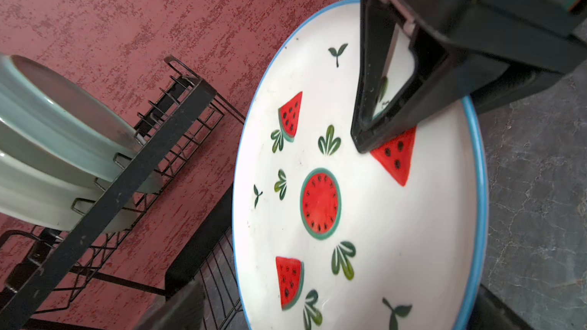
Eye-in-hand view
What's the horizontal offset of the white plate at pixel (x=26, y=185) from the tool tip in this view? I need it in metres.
Left: 0.236 m.
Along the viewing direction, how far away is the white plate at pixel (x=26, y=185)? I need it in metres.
0.201 m.
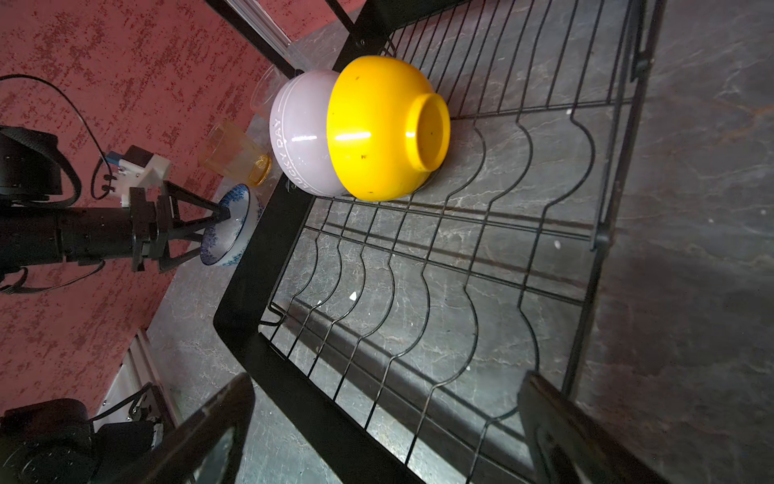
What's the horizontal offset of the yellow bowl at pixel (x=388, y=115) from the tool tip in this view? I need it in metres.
Right: 0.007 m.
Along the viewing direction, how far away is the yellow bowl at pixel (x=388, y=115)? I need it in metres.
0.185 m.
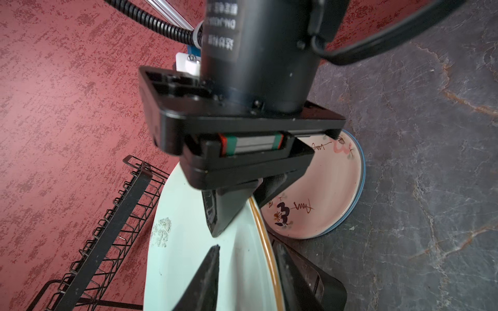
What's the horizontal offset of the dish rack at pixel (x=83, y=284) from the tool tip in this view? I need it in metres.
Left: 0.204 m.
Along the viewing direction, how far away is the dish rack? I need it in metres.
0.220 m.
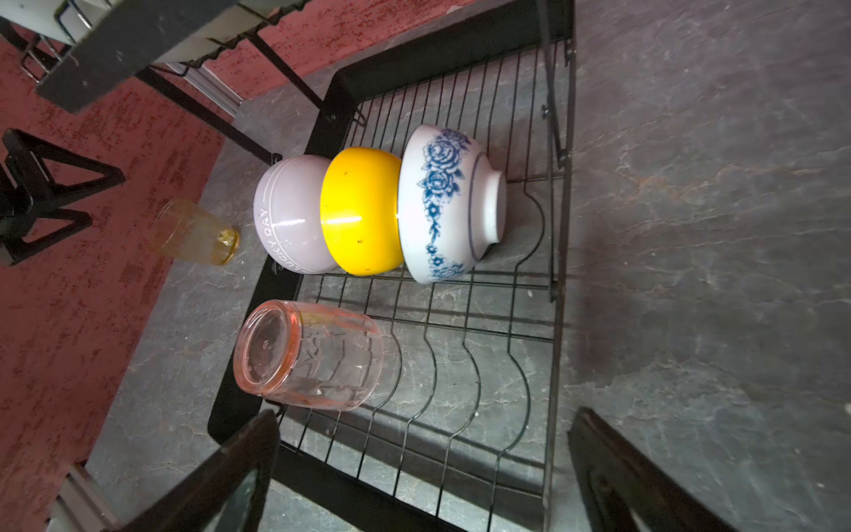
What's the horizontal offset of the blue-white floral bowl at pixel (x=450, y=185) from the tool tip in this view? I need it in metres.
Right: 0.021 m.
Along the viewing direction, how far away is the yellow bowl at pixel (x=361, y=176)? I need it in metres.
0.231 m.
